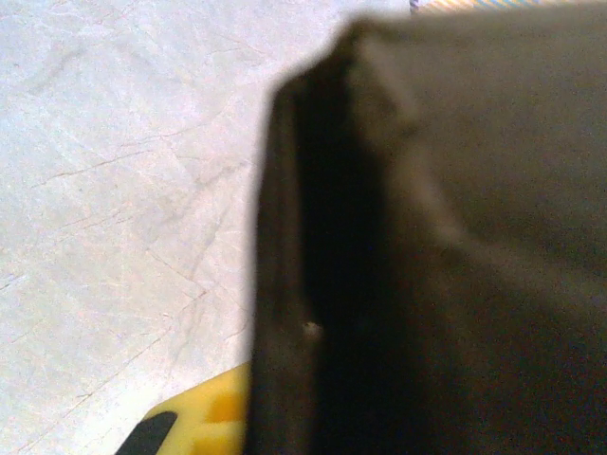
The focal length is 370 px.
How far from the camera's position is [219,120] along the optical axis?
0.955 ft

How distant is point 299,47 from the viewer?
36.7cm

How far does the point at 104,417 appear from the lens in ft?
0.737

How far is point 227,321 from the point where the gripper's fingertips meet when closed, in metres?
0.218

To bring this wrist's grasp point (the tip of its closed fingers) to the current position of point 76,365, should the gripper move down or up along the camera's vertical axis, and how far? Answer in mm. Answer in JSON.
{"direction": "down", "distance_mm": 43}

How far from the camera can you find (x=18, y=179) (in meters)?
0.190

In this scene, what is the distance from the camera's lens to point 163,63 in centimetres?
25.3

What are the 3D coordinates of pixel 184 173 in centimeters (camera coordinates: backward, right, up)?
(-26.7, -8.1, 3.9)

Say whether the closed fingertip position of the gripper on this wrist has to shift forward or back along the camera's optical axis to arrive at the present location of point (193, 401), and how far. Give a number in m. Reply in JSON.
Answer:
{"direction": "back", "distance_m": 0.027}

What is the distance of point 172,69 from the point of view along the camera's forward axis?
25.8cm

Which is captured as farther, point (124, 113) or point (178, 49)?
point (178, 49)

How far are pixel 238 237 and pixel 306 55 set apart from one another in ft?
0.668

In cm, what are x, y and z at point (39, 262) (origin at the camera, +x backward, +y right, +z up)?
(-19.8, -13.9, -1.8)

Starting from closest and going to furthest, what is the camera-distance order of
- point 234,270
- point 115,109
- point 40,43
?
point 40,43 < point 115,109 < point 234,270

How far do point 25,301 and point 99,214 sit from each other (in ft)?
0.196

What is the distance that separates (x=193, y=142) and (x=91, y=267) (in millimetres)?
111

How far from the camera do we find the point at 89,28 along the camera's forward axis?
21.6cm

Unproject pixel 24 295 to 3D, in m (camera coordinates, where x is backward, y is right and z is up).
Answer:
(-0.192, -0.143, -0.035)

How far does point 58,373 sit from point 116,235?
0.083 m

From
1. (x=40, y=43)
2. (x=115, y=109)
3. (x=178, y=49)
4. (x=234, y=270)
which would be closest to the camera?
(x=40, y=43)

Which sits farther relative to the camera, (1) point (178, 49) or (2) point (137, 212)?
(1) point (178, 49)

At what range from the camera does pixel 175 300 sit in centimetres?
26.3

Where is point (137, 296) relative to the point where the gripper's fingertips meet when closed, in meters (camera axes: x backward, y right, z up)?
(-0.147, -0.105, -0.009)

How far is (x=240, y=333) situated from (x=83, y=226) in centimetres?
15.1

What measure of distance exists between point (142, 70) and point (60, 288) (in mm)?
145

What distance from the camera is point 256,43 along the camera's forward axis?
32.1 cm

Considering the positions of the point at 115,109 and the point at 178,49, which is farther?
the point at 178,49
